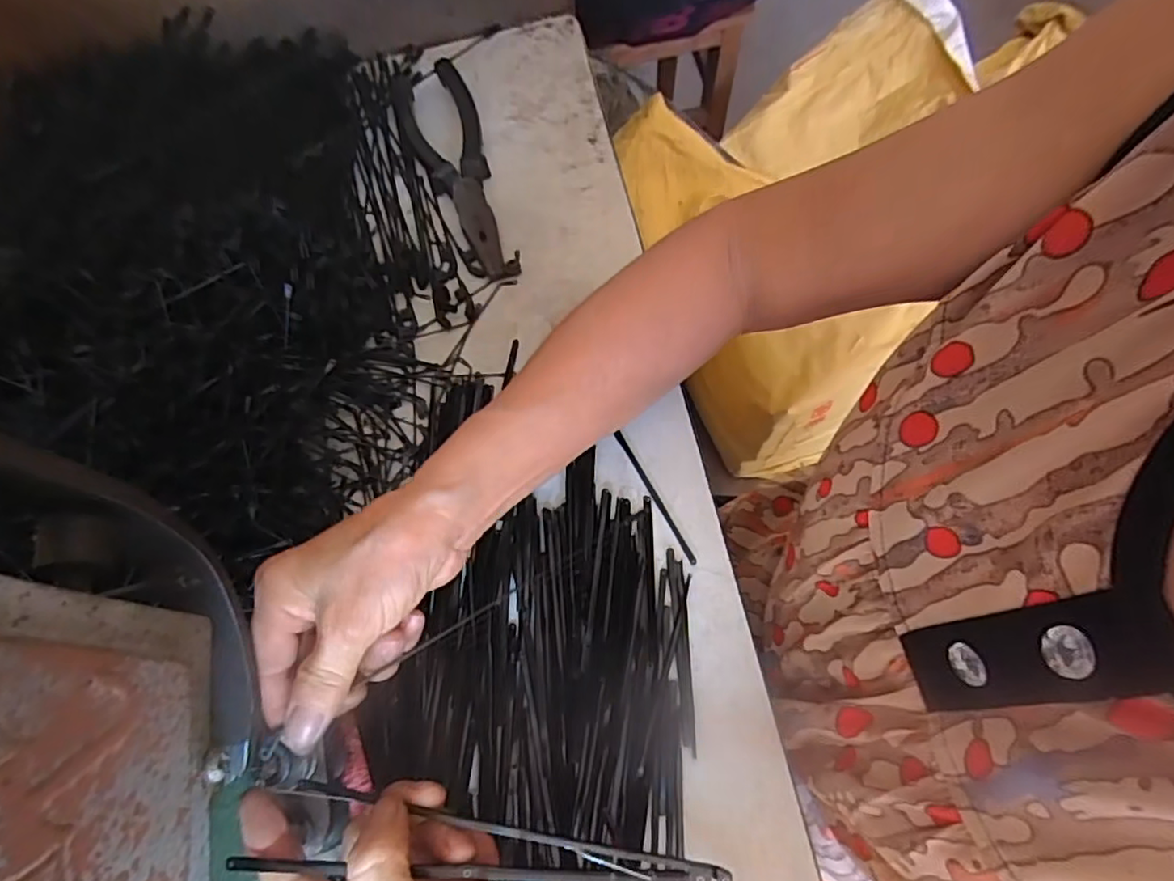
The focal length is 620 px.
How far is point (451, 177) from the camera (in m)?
0.416
